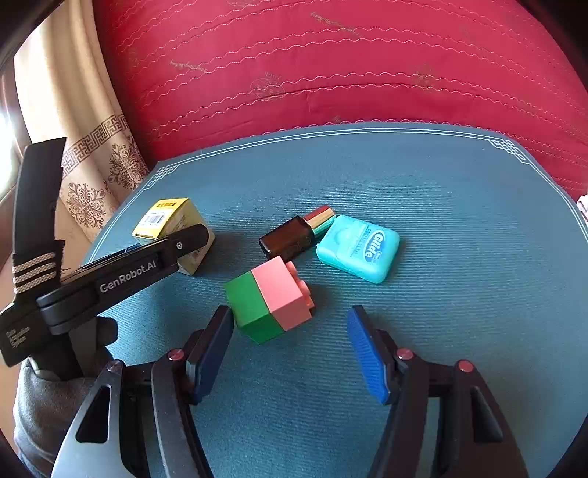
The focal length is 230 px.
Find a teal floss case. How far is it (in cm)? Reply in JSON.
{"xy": [357, 249], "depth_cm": 13.8}
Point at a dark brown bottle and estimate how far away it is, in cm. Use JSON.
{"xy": [294, 236], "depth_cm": 15.7}
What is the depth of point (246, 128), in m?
0.42
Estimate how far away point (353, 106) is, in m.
0.35
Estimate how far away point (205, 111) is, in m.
0.40
